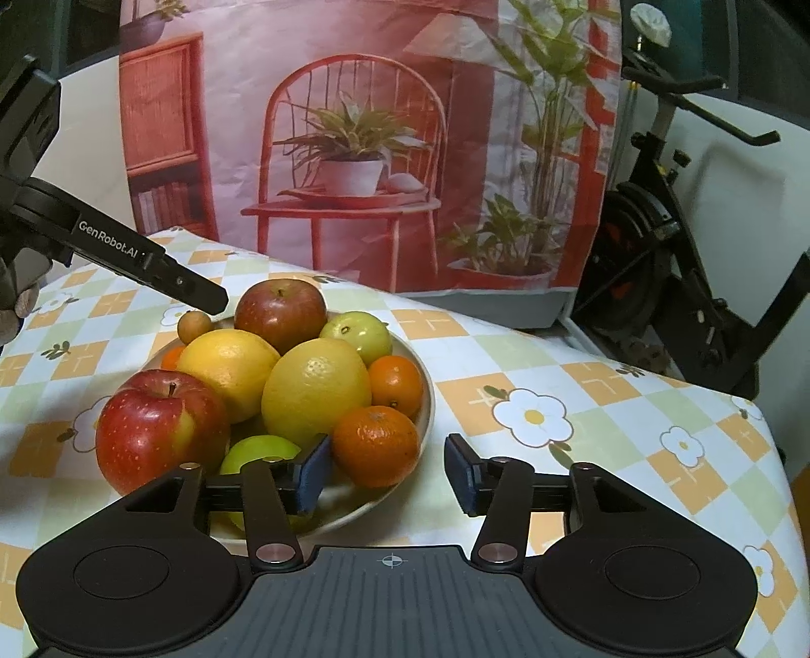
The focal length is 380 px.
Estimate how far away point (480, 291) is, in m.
1.038
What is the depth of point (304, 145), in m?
0.718
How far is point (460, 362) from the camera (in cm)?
28.7
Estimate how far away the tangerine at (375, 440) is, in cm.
14.5
